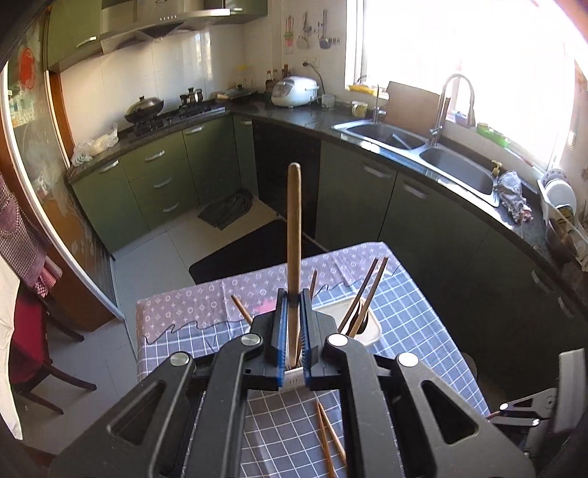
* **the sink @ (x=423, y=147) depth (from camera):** 86.2 centimeters.
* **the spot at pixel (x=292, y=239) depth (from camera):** 11.1 centimeters.
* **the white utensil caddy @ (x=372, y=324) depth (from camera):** 23.6 centimeters.
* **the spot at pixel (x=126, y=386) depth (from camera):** 78.9 centimeters.
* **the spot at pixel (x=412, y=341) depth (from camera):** 35.6 centimeters.
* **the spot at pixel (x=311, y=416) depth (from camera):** 27.4 centimeters.
